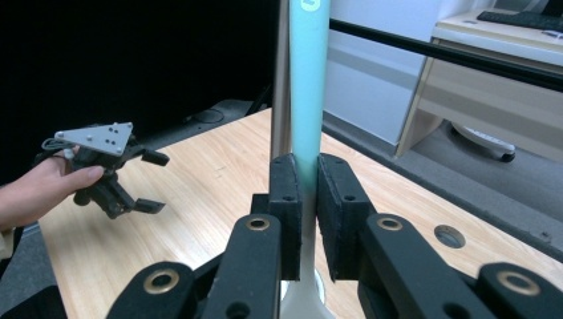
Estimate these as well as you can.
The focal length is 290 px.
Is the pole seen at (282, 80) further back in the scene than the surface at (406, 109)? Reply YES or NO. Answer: NO
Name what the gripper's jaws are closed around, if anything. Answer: A utensil with a teal handle
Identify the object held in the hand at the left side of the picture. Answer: It is a small black and grey mechanical gripper.
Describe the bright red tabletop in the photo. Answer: The tabletop is pale wood, not red.
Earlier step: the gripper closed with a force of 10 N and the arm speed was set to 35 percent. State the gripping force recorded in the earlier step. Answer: The gripper closed with a force of 10 N.
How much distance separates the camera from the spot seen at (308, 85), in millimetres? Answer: 88 mm
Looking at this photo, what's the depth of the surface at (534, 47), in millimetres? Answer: 1060 mm
